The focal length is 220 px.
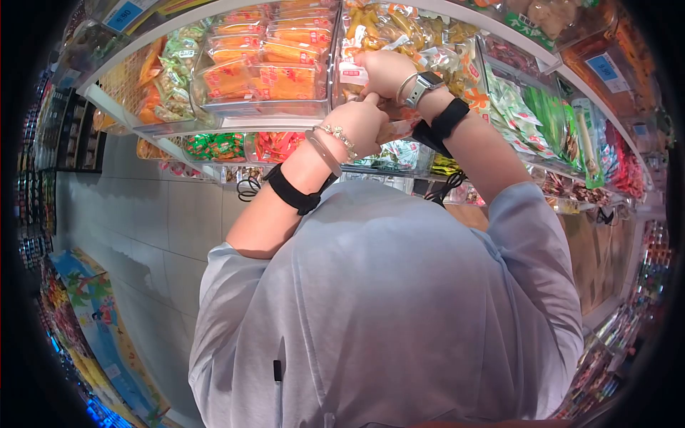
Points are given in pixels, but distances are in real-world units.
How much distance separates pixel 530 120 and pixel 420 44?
307mm

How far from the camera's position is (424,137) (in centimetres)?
28.8

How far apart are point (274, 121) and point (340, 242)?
0.340 m

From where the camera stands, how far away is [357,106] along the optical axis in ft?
0.828

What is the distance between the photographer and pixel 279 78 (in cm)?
27.6

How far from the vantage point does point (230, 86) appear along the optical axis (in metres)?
0.300

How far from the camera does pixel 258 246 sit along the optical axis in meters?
0.245

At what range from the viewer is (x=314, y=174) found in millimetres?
235

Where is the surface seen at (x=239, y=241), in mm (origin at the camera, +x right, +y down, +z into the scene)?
(-137, 51, 245)

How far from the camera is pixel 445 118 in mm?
234

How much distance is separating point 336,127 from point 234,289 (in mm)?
208

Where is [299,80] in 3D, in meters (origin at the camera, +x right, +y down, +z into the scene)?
(-0.072, -0.173, 0.278)

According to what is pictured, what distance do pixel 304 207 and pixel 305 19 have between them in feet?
1.019

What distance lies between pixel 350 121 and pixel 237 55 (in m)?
0.236

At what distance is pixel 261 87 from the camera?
0.964ft

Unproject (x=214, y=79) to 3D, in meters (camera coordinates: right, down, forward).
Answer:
(-0.228, -0.203, 0.275)

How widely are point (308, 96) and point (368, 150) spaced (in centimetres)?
14.0

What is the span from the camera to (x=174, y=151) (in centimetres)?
53.4
